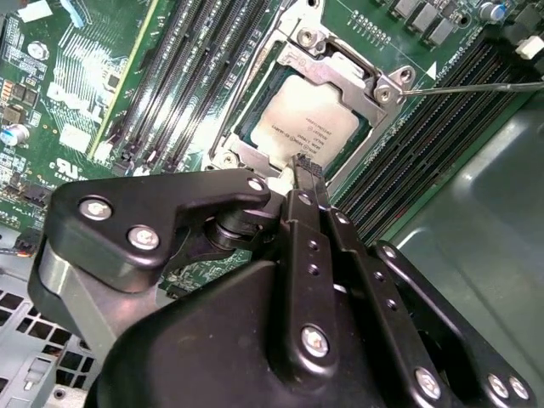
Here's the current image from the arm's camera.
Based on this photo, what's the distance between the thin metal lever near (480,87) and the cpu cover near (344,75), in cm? 5.5 centimeters.
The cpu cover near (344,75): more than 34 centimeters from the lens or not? Nope.
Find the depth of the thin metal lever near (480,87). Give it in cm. 12.3 centimeters.
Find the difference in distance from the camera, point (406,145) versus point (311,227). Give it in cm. 6.6 centimeters.
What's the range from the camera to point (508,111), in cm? 17.1 centimeters.
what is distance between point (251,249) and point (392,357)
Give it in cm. 5.7 centimeters.
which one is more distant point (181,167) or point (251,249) Point (181,167).
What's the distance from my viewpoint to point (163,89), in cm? 15.7 centimeters.
